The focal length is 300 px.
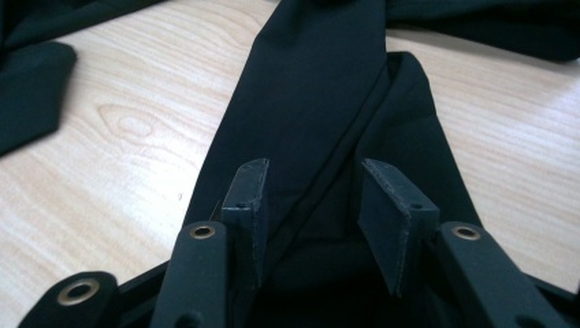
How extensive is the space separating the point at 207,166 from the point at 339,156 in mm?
72

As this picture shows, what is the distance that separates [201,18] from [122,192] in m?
0.157

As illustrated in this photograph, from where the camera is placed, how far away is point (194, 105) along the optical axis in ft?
0.609

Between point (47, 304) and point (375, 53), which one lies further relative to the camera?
point (375, 53)

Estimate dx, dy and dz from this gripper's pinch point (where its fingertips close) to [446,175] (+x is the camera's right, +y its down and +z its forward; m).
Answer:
(0.068, -0.001, 0.032)

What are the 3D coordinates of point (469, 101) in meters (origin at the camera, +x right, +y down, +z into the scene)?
(0.111, -0.038, 0.181)

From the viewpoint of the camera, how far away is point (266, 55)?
205mm

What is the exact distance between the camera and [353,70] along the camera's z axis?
19.4 cm

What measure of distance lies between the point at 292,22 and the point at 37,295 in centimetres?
21.6

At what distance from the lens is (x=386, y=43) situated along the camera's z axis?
0.706 feet

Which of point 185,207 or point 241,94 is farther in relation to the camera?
point 241,94

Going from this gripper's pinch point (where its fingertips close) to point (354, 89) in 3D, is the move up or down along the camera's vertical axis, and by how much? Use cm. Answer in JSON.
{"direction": "up", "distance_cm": 5.3}

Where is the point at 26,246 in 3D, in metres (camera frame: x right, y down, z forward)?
(-0.125, 0.040, 0.141)

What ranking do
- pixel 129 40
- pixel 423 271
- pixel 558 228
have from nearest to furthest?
pixel 423 271 → pixel 558 228 → pixel 129 40

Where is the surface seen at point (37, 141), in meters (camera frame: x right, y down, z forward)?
(-0.149, -0.013, 0.175)

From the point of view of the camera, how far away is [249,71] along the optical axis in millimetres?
197

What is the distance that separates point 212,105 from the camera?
185 millimetres

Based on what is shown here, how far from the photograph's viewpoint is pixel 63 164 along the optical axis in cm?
16.5

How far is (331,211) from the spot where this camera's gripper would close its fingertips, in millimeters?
34

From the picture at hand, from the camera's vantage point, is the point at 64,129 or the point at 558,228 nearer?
the point at 558,228

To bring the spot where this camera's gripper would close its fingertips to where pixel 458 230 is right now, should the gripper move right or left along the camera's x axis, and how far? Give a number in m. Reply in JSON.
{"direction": "right", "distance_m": 0.030}

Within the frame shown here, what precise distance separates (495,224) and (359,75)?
0.371 ft

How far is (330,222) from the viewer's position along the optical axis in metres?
0.135

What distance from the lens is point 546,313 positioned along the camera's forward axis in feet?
0.152

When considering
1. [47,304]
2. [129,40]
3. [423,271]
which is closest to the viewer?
[47,304]

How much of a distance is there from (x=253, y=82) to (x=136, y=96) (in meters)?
0.077

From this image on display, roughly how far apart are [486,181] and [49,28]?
1.063 feet
